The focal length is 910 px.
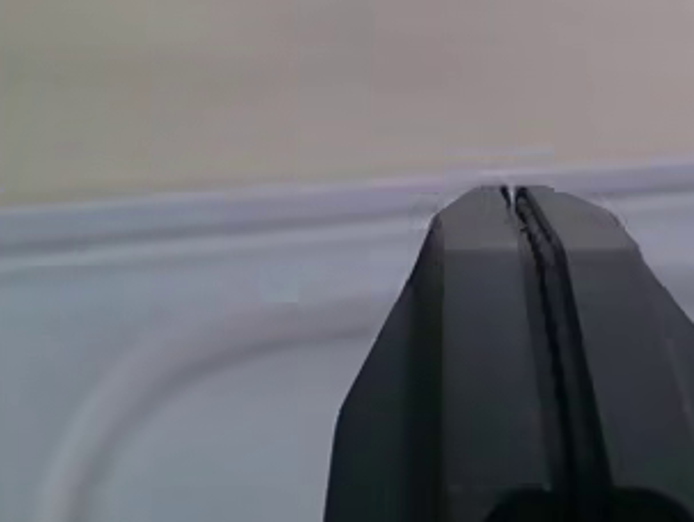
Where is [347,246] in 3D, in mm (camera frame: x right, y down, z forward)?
(0, -3, 177)

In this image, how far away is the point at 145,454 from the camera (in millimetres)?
153

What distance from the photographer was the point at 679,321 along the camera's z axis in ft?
0.232

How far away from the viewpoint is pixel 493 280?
74 millimetres

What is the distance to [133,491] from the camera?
5.94 inches

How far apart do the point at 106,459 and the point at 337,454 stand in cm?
9.5

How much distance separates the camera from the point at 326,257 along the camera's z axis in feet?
0.575

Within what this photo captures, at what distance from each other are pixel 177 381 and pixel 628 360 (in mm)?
107

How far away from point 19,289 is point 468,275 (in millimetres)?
110

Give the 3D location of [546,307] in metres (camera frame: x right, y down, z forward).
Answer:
(0.016, 0.004, 0.072)

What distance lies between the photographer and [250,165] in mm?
186

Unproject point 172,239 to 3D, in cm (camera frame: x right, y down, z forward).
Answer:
(-3.2, -0.4, 17.2)

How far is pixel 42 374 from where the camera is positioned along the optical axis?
155 millimetres

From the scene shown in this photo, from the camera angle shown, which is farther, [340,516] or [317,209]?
[317,209]

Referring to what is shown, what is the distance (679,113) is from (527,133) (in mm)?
45

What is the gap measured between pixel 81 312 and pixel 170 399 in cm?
2.2

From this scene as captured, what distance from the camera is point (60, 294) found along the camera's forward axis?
163 mm

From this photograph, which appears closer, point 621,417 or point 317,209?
point 621,417

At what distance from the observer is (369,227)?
0.180 meters
